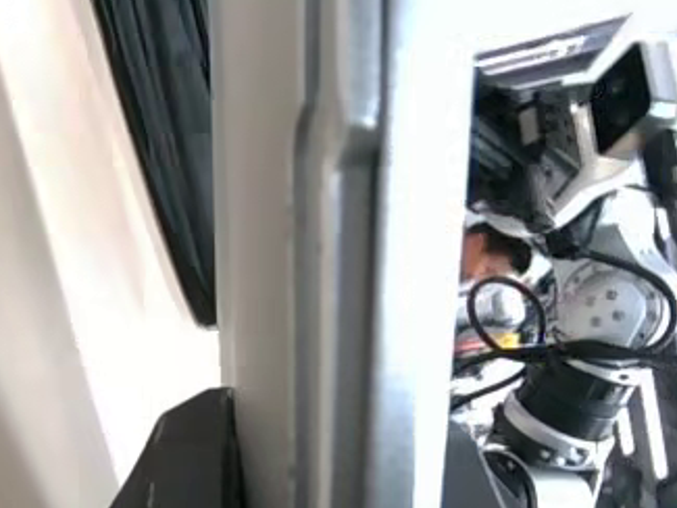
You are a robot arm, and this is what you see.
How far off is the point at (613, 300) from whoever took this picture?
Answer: 518 mm
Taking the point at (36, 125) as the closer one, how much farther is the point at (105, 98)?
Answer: 83 mm
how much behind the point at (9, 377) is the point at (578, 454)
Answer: 349 mm
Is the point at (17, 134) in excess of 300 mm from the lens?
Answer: no
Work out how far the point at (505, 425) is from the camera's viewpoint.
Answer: 545 mm
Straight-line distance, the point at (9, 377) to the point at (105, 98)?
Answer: 186 mm
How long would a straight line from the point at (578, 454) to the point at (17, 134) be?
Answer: 418 mm
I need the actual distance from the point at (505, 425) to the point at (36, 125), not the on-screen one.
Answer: 382 mm
